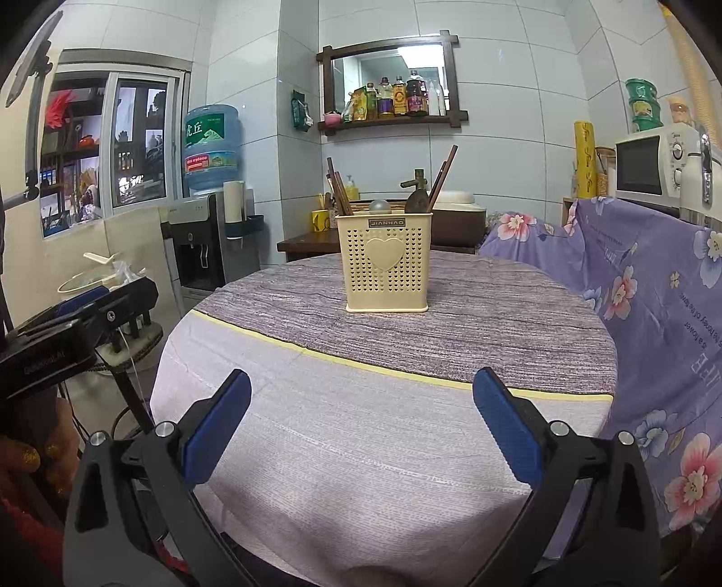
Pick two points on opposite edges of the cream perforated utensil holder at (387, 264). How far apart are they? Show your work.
Actual span ≈ 12.9 cm
Edges: (343, 263), (428, 262)
Span in pixels = √((428 - 343)² + (263 - 262)²) = 85 px
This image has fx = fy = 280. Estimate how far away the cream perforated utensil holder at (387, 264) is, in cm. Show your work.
Depth = focal length · actual span / span in pixels = 280 · 12.9 / 85 = 42.5 cm
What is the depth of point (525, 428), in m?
0.067
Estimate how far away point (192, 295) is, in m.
1.123
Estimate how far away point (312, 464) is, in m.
0.184
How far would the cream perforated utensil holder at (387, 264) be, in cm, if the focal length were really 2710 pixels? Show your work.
Depth = focal length · actual span / span in pixels = 2710 · 12.9 / 85 = 411.3 cm
